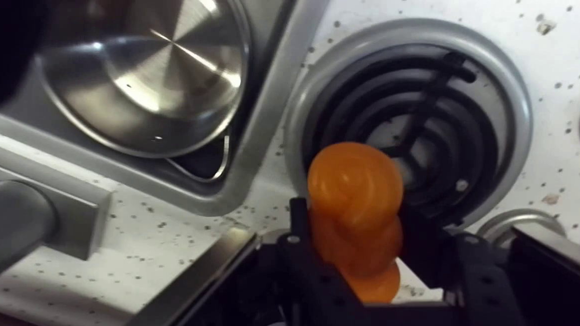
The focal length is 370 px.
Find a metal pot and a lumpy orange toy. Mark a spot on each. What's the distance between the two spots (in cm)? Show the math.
Metal pot: at (143, 59), depth ≈ 21.3 cm
Lumpy orange toy: at (356, 185), depth ≈ 15.0 cm
Difference across the image ≈ 13.4 cm
Depth difference = 21.3 - 15.0 = 6.3 cm
Total distance = √(difference across the image² + depth difference²) = √(13.4² + 6.3²) = 14.8 cm
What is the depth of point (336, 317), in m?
0.080
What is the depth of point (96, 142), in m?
0.233
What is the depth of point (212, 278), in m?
0.103
